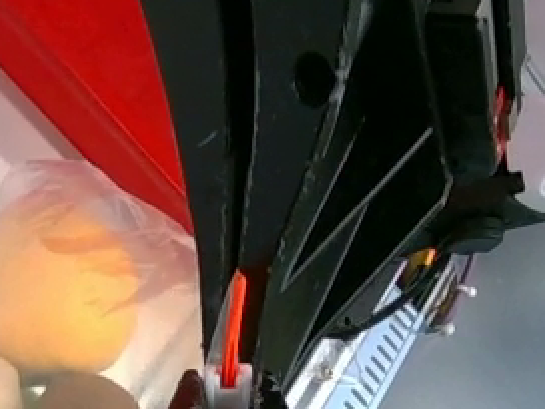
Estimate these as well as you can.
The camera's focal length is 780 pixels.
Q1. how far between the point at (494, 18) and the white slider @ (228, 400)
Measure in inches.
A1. Around 3.8 inches, point to point.

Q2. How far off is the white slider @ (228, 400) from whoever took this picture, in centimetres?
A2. Approximately 13.2 centimetres.

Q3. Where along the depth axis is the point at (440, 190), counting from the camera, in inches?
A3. Somewhere near 7.5 inches.

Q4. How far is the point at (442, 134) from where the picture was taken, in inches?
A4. About 7.2 inches from the camera.

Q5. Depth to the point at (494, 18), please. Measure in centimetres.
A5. 17.0 centimetres.

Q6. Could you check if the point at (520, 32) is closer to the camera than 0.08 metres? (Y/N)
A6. N

